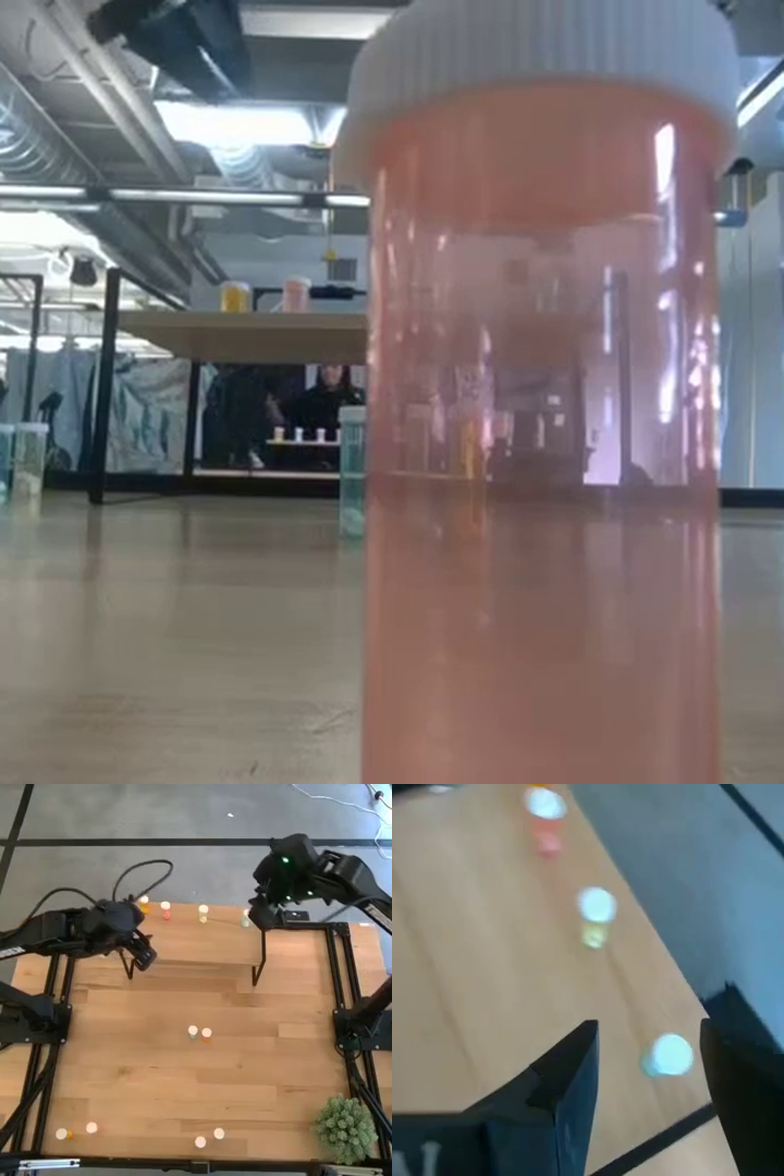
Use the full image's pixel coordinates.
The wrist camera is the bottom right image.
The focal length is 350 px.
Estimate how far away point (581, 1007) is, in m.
0.298
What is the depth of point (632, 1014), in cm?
30.0
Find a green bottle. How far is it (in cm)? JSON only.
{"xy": [668, 1055], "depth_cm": 23.4}
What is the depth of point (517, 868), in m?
0.339
